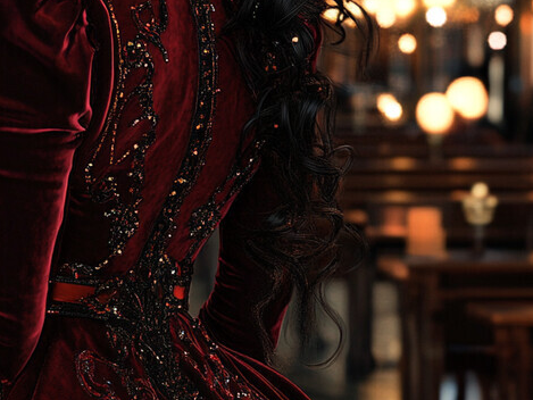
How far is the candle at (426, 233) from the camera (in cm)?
585.5
